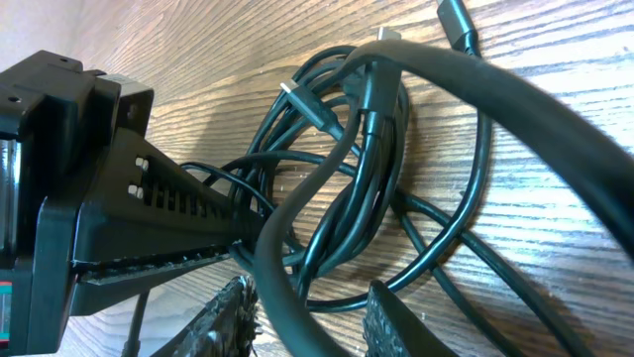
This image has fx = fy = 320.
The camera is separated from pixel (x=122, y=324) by 29 cm.
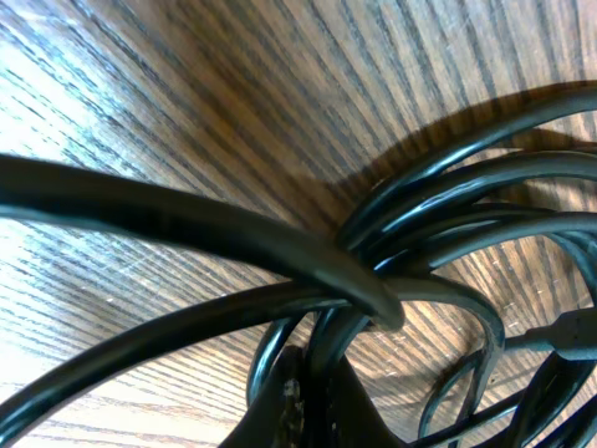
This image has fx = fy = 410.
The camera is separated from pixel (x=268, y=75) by 6 cm.
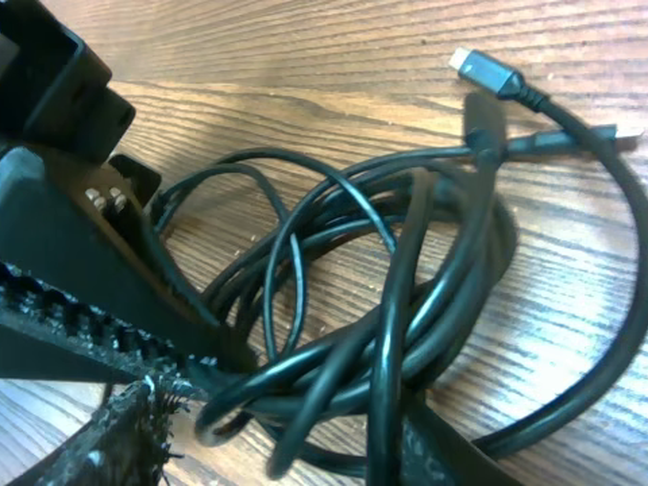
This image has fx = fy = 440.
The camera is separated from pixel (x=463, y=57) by 19 cm.
